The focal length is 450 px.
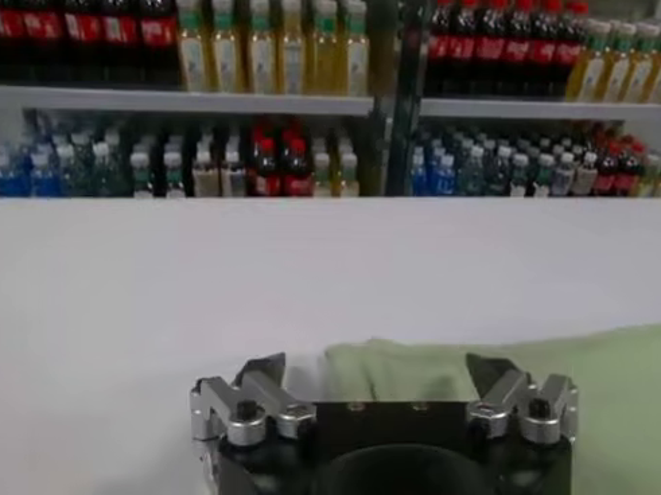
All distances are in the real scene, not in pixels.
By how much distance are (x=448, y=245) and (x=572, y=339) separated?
0.116m

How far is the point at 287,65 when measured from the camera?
1010mm

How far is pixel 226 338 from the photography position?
24.7 cm

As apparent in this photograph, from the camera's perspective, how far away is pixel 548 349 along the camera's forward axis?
0.813ft

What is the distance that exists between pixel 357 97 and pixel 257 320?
0.890 meters

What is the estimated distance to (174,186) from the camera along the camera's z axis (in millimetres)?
1097

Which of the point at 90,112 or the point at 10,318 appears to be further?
the point at 90,112

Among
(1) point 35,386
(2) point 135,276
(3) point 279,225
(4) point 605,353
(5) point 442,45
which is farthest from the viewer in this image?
(5) point 442,45

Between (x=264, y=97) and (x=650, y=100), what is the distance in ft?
3.390

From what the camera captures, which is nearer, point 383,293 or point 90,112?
point 383,293

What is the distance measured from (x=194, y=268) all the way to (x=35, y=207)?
158mm

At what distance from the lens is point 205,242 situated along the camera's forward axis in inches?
12.92

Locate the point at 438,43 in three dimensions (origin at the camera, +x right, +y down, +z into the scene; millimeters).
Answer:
(252, -475, 1030)

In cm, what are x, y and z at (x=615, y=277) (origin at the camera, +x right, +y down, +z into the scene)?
(21.2, 2.3, 31.8)

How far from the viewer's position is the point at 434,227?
0.367m

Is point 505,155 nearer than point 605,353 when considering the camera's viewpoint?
No

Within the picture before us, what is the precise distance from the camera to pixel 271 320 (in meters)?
0.261

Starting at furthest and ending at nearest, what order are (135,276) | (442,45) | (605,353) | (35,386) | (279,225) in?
(442,45)
(279,225)
(135,276)
(605,353)
(35,386)

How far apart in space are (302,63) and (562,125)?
88.2cm

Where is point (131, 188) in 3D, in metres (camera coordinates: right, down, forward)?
(-0.480, -0.141, 1.094)

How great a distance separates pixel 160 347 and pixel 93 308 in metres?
0.055

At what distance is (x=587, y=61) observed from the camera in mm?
1100

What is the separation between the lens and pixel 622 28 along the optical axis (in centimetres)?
108.2
